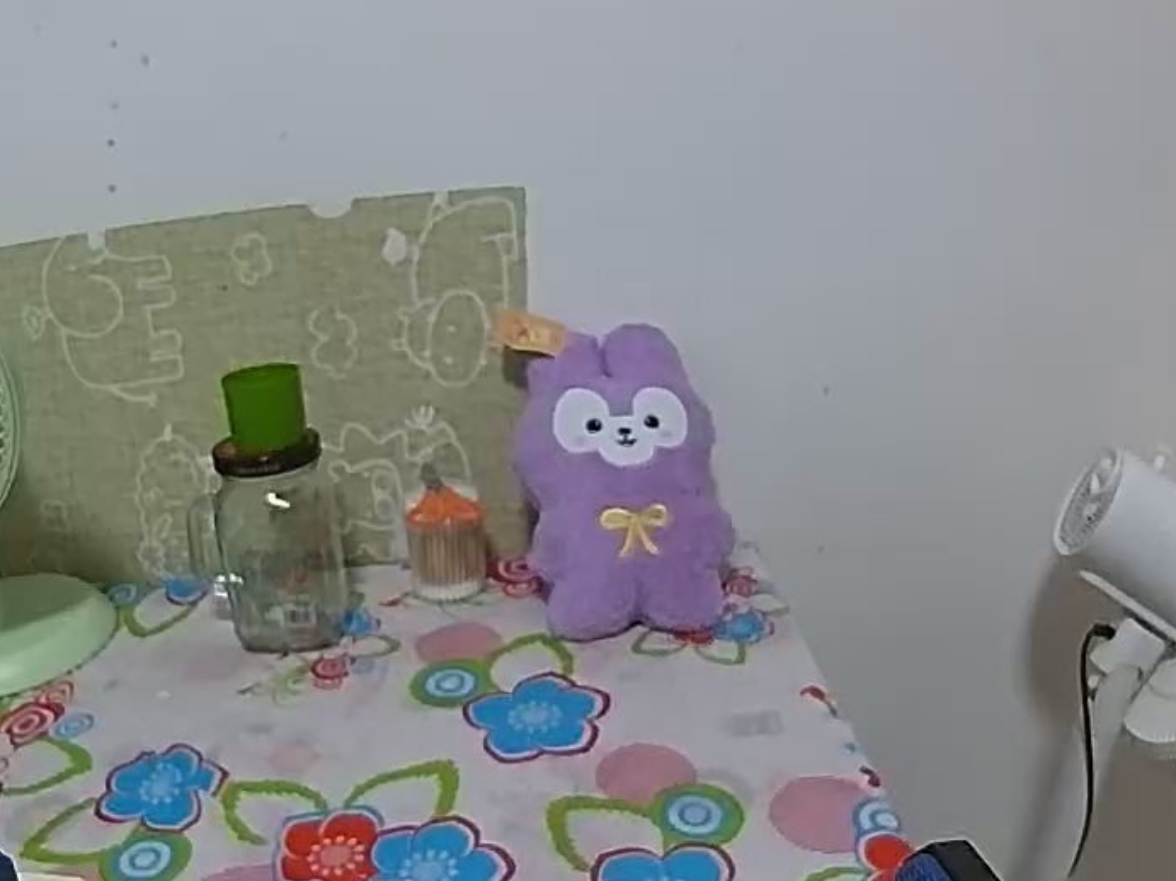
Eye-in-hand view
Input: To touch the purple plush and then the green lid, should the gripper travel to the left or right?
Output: Left
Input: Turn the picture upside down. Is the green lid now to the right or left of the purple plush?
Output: Right
